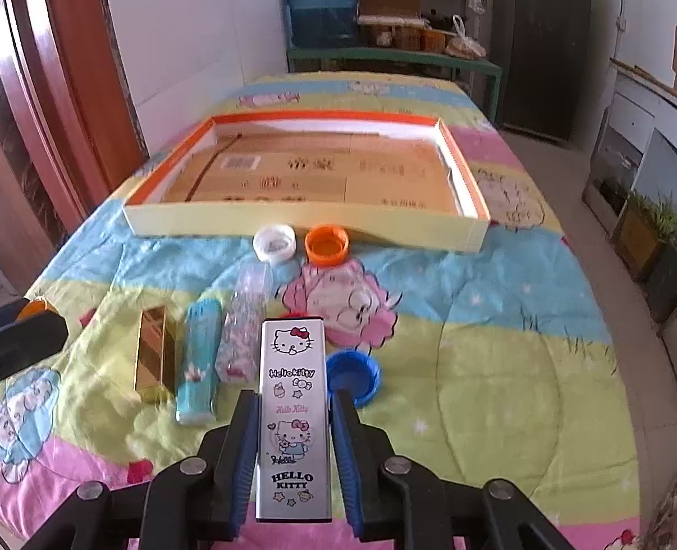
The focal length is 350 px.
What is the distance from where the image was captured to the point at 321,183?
12.64 inches

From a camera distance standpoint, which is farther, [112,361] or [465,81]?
[465,81]

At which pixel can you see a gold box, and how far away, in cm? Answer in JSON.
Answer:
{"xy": [154, 357], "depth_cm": 17.2}

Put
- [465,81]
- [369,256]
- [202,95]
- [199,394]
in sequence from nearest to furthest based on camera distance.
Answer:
[199,394] < [369,256] < [202,95] < [465,81]

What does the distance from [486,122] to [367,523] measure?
60.9 cm

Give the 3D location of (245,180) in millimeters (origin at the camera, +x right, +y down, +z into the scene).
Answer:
(-90, -96, 327)

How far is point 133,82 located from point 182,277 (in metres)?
0.337

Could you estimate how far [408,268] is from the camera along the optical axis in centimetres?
24.5

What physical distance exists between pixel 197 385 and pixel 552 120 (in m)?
2.601

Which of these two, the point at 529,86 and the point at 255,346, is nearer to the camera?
the point at 255,346

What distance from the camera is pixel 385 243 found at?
0.865 ft

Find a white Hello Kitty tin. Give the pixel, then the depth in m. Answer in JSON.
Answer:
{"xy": [294, 413], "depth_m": 0.110}

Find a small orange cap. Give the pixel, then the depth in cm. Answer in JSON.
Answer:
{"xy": [327, 244], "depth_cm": 25.5}

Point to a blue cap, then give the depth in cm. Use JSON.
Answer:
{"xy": [353, 374], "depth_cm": 18.0}

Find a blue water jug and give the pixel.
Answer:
(321,3)

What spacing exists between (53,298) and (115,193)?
0.575ft

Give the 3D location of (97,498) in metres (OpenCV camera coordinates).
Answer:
(-0.053, 0.049, 0.051)

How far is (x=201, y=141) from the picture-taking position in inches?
15.36

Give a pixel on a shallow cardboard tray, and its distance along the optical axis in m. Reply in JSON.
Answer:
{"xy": [300, 218], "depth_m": 0.254}

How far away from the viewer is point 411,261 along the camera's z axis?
9.82 inches

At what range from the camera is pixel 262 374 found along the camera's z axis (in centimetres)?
12.0

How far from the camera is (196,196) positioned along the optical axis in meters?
0.313

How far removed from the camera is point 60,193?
362 millimetres
